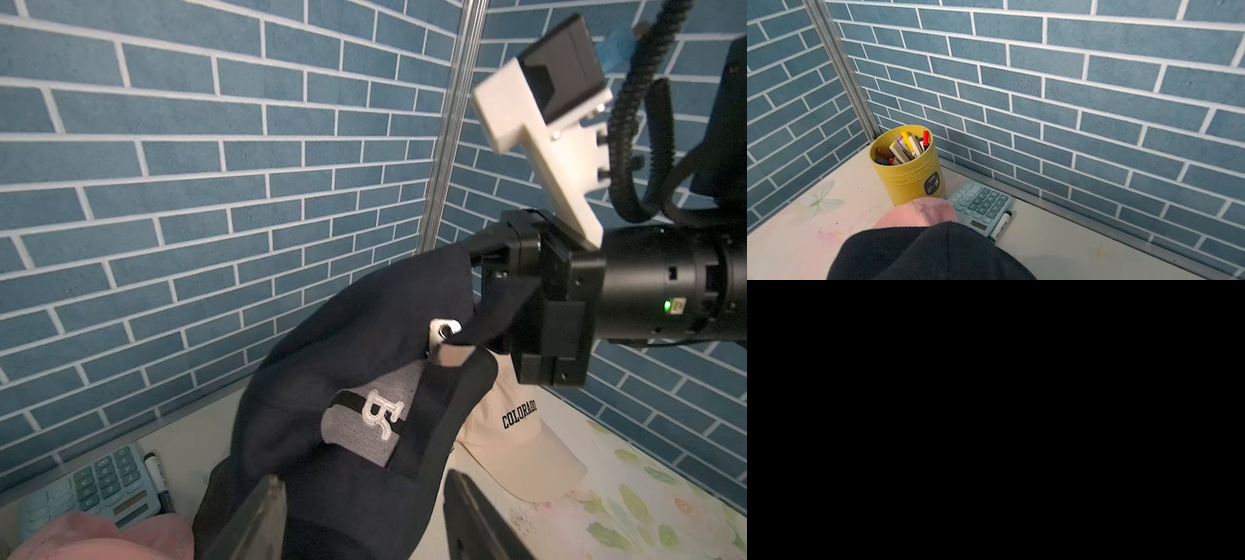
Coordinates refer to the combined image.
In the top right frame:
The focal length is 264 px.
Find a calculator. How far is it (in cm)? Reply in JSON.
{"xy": [979, 203], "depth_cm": 54.8}
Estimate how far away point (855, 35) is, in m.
0.629
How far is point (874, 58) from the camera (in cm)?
63.9
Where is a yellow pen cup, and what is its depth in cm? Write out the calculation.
Position in the image: (909, 164)
Endpoints: (877, 173), (938, 158)
Size in pixels = sqrt((938 - 877)^2 + (173 - 158)^2) = 63 px
Real size ≈ 10.8 cm
Distance = focal length * real size / size in pixels = 264 * 10.8 / 63 = 45.3 cm
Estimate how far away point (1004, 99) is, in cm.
48.6
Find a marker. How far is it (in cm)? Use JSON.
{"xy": [1001, 225], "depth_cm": 51.1}
